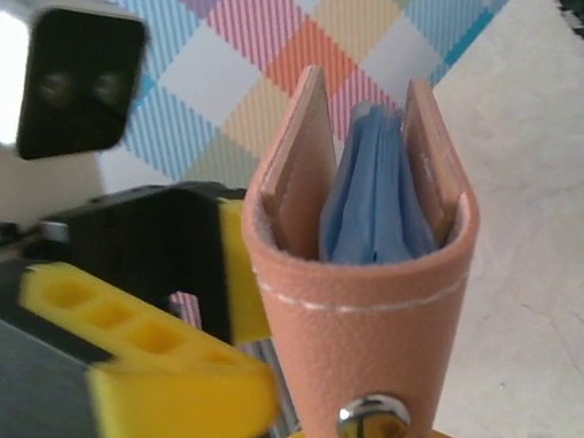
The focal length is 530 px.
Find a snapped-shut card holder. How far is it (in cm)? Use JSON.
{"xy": [359, 330], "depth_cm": 4.7}
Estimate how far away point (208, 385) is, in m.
0.110
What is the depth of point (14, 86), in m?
0.134
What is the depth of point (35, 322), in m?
0.108
